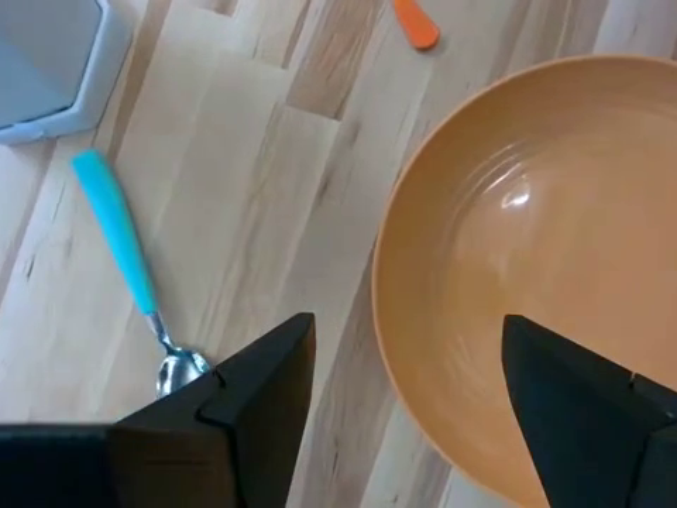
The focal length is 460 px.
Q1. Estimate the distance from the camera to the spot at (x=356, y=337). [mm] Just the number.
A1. 280

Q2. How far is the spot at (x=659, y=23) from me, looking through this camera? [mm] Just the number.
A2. 257

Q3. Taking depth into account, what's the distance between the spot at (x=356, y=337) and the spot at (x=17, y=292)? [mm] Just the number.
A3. 228

